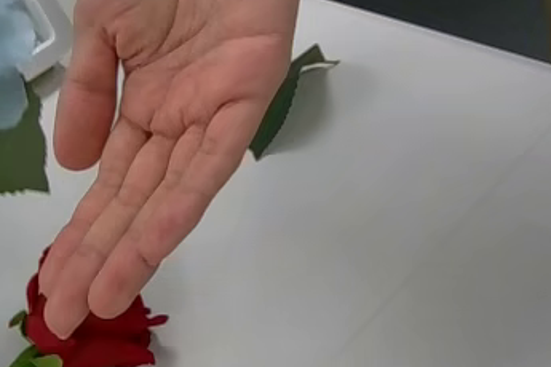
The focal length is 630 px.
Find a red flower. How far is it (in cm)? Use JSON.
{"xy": [126, 340], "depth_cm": 33.8}
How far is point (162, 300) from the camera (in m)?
0.393
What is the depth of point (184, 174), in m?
0.215
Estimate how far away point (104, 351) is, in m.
0.328
